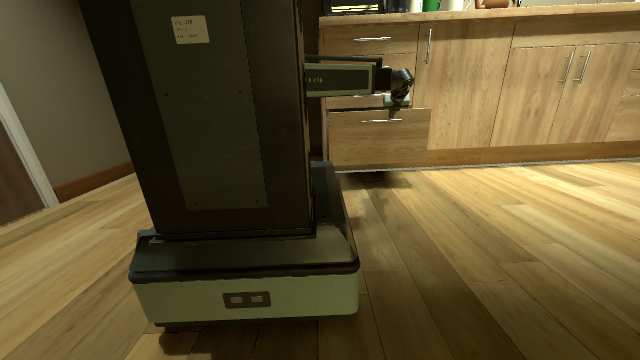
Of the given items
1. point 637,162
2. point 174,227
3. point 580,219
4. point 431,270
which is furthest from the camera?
point 637,162

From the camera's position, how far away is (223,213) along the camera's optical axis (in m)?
0.41

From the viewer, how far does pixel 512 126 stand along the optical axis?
4.793ft

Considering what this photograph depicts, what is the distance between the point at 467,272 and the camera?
2.258 ft

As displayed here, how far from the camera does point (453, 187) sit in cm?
128.9

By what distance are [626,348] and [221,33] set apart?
0.96 m

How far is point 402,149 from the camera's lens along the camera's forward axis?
4.049ft

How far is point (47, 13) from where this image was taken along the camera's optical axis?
1.31 m

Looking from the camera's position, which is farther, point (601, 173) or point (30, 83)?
point (601, 173)

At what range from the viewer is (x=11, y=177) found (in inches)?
44.26

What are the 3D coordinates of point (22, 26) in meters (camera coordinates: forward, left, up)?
(1.192, 1.554, 0.802)

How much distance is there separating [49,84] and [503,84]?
2647 millimetres

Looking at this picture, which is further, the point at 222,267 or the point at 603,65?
the point at 603,65

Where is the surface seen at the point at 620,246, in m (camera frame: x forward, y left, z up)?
(0.767, -1.010, -0.224)

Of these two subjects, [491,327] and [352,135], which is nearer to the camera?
[491,327]

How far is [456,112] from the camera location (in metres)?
1.43

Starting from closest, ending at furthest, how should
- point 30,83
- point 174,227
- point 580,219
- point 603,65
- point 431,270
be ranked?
point 174,227
point 431,270
point 580,219
point 30,83
point 603,65

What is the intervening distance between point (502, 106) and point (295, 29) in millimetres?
1623

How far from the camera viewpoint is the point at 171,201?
1.328ft

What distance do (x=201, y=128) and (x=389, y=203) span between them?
3.163 feet

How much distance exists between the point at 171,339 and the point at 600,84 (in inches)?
94.80

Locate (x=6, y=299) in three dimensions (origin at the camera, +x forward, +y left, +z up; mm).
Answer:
(668, 918, -350)

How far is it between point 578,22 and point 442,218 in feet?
4.63
